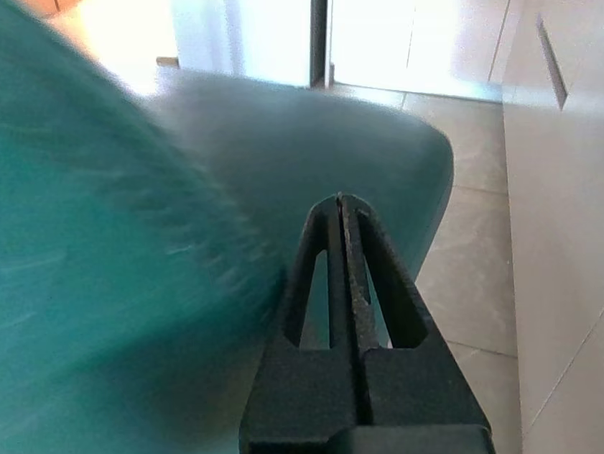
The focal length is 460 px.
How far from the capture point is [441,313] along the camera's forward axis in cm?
100.7

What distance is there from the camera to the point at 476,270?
43.93 inches

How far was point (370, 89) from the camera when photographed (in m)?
1.911

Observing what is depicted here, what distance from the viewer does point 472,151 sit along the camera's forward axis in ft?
5.153

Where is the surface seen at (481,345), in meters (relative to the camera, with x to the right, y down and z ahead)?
(0.368, 0.243, 0.942)

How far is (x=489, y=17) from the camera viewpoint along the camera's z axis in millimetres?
1663

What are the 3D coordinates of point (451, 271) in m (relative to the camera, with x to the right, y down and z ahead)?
(0.360, 0.108, 1.113)

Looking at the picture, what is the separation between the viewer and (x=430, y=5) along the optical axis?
5.605 feet

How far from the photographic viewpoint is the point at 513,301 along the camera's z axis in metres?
1.024

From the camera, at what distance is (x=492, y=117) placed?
1.763 metres

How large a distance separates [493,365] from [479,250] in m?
0.351

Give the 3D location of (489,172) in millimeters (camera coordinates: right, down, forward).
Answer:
(596, -174, 1463)

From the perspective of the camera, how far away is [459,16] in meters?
1.696

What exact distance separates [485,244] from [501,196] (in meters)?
0.240
